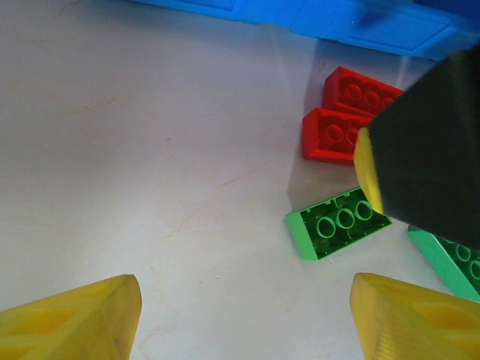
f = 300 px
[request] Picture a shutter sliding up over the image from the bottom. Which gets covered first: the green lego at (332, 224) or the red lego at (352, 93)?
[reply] The green lego.
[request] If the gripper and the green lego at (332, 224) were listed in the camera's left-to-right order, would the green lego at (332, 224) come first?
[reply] No.
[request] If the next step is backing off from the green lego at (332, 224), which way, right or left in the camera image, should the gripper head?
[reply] Left.
